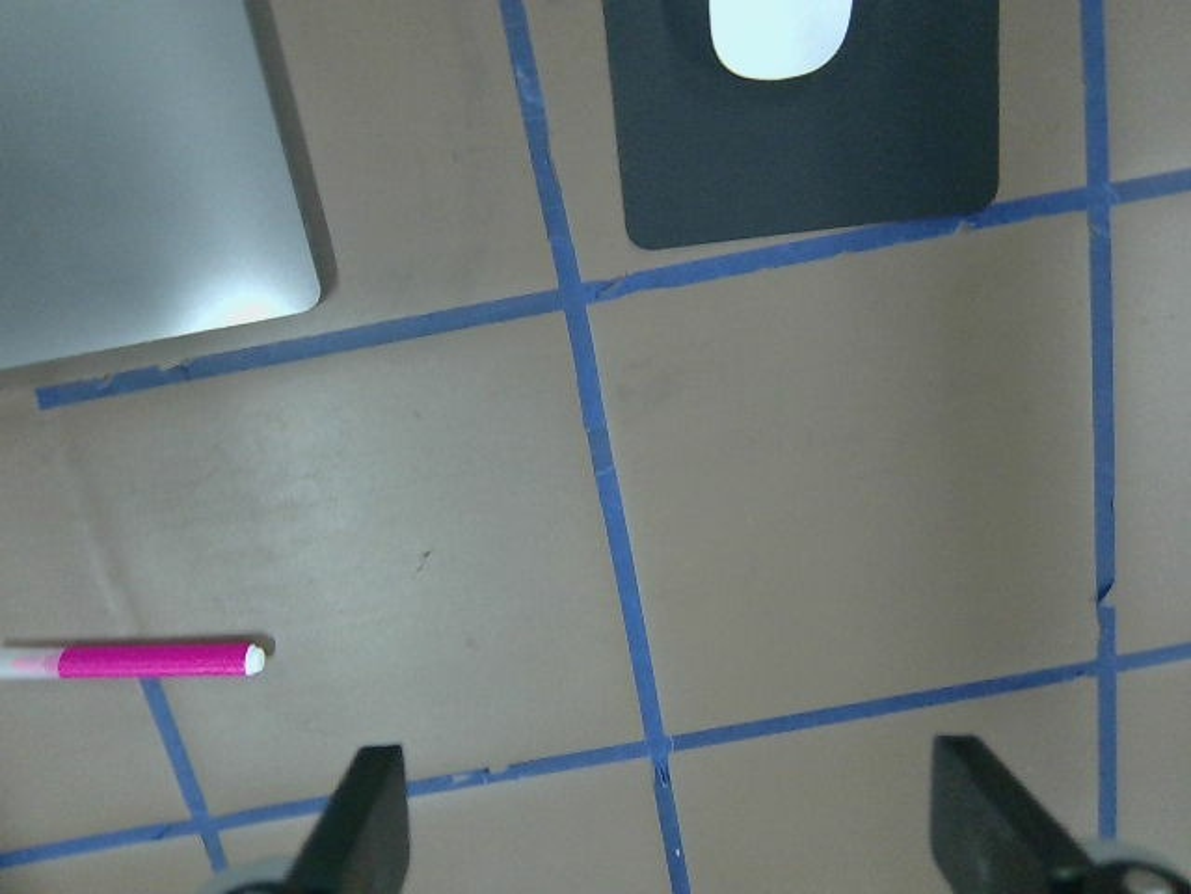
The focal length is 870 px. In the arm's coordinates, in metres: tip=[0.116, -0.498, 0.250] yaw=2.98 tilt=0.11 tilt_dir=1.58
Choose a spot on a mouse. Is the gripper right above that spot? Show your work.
Mouse: at (782, 32)
Spot straight below the gripper: (615, 453)
Error right in the picture ≈ 0.069 m
Error up in the picture ≈ 0.178 m
Picture right, in the arm's axes = (cos(yaw), sin(yaw)) = (cos(2.98), sin(2.98)) = (-0.987, 0.161)
Picture up, in the arm's axes = (-sin(yaw), cos(yaw)) = (-0.161, -0.987)
Move = error right × picture right + error up × picture up = 0.069 × (-0.987, 0.161) + 0.178 × (-0.161, -0.987) = (-0.097, -0.165) m
New position = tip + move = (0.116, -0.498) + (-0.097, -0.165) = (0.019, -0.663) m
Distance to move = √((-0.097)² + (-0.165)²) = 0.191 m
Lined up (within 0.02 m)? 0.191 ≥ 0.02, so no
